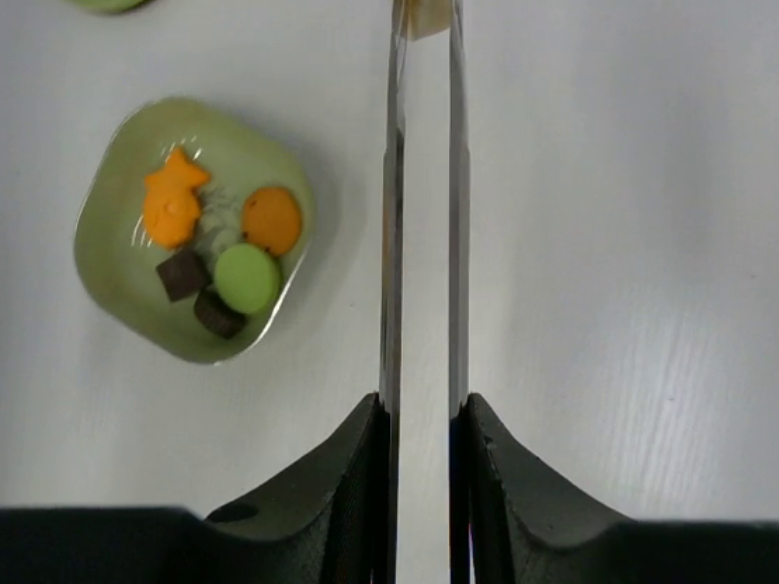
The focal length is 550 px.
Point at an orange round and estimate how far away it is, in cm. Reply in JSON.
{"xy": [273, 219], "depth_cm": 34.1}
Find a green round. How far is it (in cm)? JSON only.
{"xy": [246, 277], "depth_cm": 34.1}
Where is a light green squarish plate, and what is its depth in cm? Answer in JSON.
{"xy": [104, 273], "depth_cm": 34.8}
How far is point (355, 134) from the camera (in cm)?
34.2
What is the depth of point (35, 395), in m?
0.39
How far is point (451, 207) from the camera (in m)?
0.33
